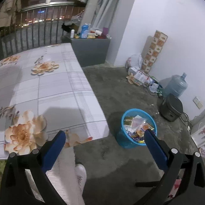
What's the depth to the tall patterned box at (154, 50) in m? A rough figure will do. Answer: 1.13 meters
What's the depth to the grey cabinet at (91, 50) in m? A rough figure will do. Answer: 1.11 meters
What's the depth to the black cooker at (170, 109) in m? A rough figure will do. Answer: 0.81 meters
What's the depth to the blue waste basket at (138, 127) in m? A rough figure will do. Answer: 0.56 meters
What's the depth to the surface at (28, 57) in m? A rough figure will do. Answer: 0.34 meters
What's the depth to the surface at (108, 180) in m? A rough figure will do. Answer: 0.48 meters
